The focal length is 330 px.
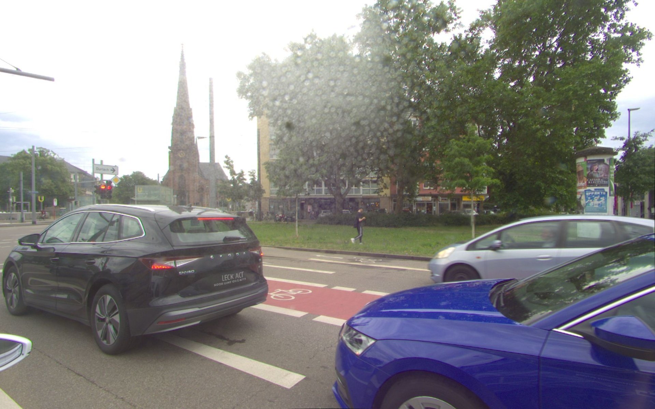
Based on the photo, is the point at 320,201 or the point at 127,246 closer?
the point at 127,246

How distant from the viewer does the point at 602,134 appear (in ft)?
77.2

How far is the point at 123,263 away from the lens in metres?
3.54

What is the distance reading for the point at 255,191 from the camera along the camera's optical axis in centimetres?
3704

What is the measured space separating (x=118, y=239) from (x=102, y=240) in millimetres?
237

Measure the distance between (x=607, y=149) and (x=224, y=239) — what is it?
1756 centimetres

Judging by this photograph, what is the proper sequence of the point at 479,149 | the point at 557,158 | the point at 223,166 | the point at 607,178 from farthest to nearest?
the point at 223,166 → the point at 557,158 → the point at 607,178 → the point at 479,149

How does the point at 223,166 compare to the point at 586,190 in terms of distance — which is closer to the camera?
the point at 586,190

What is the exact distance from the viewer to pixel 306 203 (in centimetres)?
5217

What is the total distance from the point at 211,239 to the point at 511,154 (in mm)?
28014

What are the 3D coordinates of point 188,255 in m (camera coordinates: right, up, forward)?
(-1.46, -0.45, 3.51)

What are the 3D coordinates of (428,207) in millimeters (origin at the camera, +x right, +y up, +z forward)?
(16828, 561, 56024)

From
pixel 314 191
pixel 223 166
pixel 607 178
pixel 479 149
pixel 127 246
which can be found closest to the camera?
pixel 127 246

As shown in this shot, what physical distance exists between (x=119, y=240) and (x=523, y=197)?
29.1 meters

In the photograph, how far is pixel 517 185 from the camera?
87.6ft

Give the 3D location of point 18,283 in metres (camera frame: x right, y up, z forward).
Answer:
(-4.56, -1.03, 4.94)

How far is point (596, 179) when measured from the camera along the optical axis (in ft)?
48.7

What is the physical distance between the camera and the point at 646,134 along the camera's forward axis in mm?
19207

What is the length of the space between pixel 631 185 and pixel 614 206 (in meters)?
7.66

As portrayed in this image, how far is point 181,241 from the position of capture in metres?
3.54

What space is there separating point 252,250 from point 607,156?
1713 cm

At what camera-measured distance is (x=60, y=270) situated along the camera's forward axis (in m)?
4.17

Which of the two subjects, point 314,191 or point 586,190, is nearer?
point 586,190
